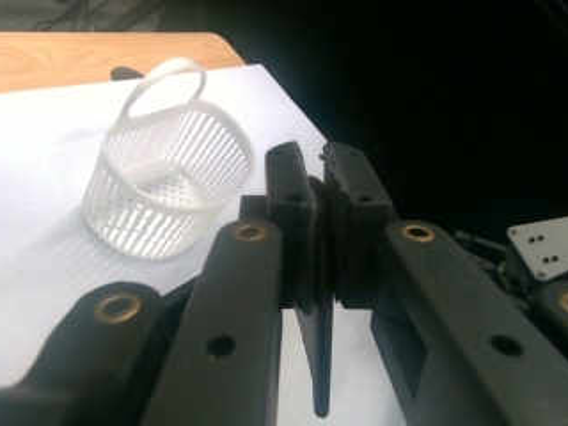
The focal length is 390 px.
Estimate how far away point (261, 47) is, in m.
1.374
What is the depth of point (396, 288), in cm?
7.4
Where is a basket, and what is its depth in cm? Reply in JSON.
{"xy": [167, 178], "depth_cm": 39.7}
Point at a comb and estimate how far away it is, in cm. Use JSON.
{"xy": [316, 347], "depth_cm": 10.5}
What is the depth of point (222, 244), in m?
0.077
